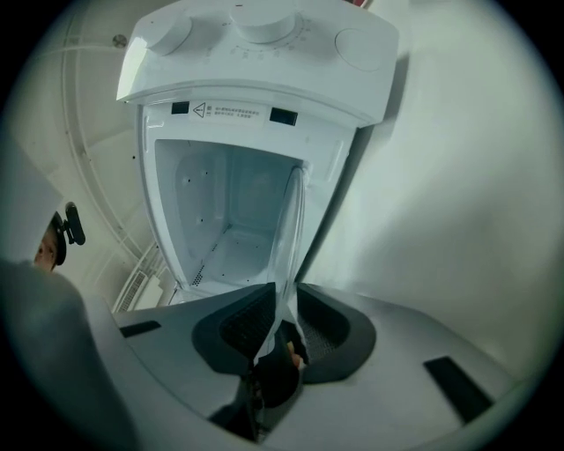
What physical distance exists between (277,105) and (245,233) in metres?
0.404

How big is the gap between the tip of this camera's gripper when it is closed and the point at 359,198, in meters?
0.111

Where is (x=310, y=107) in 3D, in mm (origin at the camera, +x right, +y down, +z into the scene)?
(20, -88, 84)

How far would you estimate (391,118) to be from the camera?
0.077 meters

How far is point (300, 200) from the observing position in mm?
141

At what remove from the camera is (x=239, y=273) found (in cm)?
32.4

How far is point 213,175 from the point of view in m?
0.305

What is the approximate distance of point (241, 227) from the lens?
1.484 feet

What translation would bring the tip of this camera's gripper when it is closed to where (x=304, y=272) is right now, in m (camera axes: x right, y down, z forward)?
(0.041, 0.036, 0.116)

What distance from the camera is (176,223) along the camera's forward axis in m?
0.179

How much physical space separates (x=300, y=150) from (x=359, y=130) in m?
0.082

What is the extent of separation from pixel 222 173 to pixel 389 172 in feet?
1.196

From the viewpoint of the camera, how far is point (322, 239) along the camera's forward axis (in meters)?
0.185

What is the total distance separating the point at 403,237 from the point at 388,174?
50mm

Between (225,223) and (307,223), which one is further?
(225,223)

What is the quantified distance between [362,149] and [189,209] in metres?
0.300

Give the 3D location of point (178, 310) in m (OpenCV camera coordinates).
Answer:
(-0.056, 0.047, 0.052)

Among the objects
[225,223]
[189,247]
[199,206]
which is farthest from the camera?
[225,223]

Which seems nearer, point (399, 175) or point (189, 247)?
point (399, 175)

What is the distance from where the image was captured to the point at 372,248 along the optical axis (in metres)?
0.094

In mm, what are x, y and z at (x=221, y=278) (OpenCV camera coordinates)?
(-151, 138, 288)

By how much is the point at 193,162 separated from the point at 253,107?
0.594ft

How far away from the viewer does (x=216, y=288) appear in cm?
25.5

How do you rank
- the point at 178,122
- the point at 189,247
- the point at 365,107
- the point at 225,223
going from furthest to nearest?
the point at 225,223 > the point at 189,247 > the point at 178,122 > the point at 365,107

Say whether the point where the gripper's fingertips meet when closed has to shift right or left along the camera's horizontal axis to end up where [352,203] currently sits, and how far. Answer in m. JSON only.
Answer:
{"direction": "right", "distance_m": 0.077}

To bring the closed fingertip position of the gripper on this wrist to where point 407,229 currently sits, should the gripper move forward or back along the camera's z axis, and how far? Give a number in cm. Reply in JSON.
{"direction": "back", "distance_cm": 4.2}
